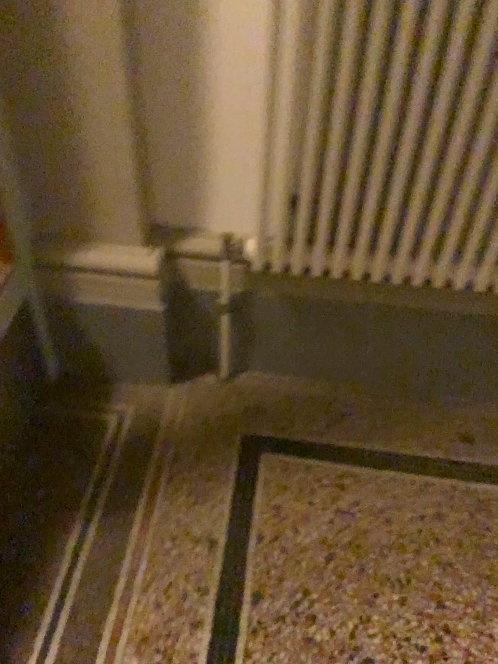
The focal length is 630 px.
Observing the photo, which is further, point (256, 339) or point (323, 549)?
point (256, 339)

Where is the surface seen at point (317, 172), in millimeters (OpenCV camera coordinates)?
(145, -336, 1327)

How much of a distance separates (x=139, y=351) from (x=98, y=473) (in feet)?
1.10

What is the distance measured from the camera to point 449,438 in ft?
5.48

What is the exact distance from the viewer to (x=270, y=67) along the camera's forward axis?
1.27 meters

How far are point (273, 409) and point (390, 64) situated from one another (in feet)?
3.03

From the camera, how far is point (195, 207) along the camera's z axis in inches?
59.6

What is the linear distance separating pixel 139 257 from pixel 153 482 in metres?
0.55

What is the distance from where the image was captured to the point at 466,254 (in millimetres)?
1397

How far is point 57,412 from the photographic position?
1659mm

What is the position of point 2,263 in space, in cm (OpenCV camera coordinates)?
(-56, -16, 143)

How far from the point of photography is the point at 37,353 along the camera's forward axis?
1613mm

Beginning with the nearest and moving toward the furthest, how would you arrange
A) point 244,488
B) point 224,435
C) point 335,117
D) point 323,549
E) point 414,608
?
point 335,117, point 414,608, point 323,549, point 244,488, point 224,435

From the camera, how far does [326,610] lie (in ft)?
4.34

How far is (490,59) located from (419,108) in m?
0.15

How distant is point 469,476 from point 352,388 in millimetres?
376

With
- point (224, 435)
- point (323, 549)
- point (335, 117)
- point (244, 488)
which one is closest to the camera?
point (335, 117)

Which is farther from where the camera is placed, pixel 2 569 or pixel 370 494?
pixel 370 494

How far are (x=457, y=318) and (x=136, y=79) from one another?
0.95 meters

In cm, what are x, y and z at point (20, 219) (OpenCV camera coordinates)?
(-51, -25, 138)

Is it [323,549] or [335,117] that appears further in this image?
[323,549]

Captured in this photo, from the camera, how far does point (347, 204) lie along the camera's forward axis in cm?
133

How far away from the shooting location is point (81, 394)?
1.71m
